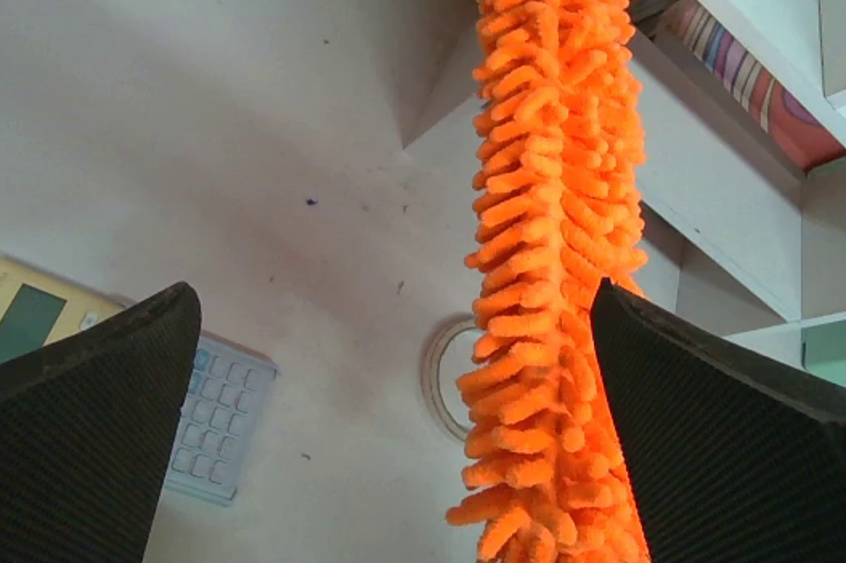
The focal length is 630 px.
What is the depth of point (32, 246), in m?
0.342
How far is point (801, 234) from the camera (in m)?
0.541
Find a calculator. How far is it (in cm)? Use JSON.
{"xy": [231, 380], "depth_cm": 35.7}
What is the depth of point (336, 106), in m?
0.482
